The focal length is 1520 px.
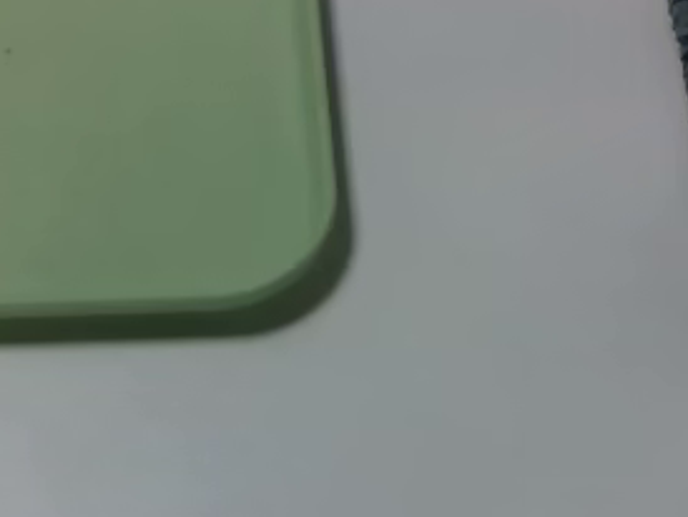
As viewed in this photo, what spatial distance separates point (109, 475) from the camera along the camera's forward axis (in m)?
0.376

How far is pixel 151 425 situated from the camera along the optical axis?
38.5cm

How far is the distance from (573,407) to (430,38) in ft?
0.422

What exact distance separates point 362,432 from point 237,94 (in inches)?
4.41

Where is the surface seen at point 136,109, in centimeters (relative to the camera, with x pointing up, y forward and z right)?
(4.2, 43.6, -5.8)

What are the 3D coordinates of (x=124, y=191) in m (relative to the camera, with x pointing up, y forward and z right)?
(0.018, 0.419, -0.060)

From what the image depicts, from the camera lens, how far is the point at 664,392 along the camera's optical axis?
0.398 metres

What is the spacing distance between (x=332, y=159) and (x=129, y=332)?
7.6 cm

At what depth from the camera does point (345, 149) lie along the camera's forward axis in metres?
0.437

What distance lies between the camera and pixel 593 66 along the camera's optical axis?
18.04 inches

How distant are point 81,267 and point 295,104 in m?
0.081

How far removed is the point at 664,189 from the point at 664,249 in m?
0.020

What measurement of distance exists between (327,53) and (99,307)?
111mm

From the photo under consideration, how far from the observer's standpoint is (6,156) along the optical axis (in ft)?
1.391

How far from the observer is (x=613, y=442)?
1.275 ft

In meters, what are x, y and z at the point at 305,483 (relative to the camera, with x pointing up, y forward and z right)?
(-0.056, 0.378, -0.010)

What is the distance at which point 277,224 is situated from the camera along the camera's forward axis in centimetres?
41.6

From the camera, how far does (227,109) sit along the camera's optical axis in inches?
17.23
